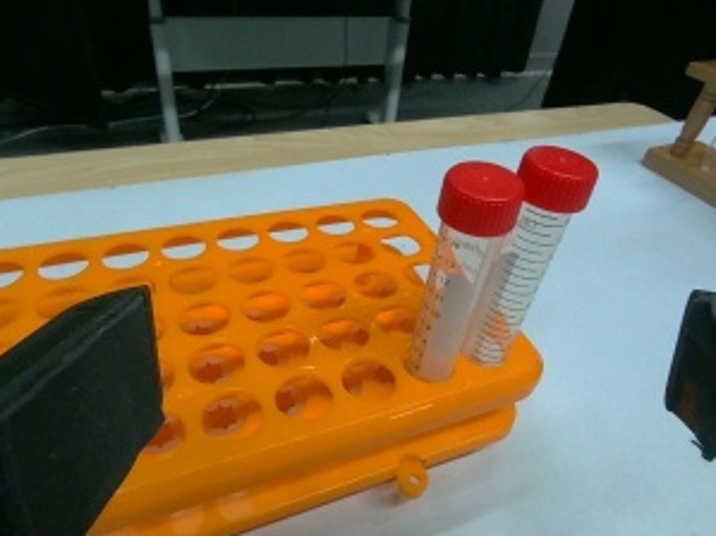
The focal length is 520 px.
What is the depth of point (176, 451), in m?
0.15
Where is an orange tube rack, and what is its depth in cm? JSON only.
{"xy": [305, 422], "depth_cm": 15.7}
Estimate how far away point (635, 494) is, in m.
0.20
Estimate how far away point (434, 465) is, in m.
0.20
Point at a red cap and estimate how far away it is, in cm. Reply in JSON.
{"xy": [482, 187], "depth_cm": 13.0}
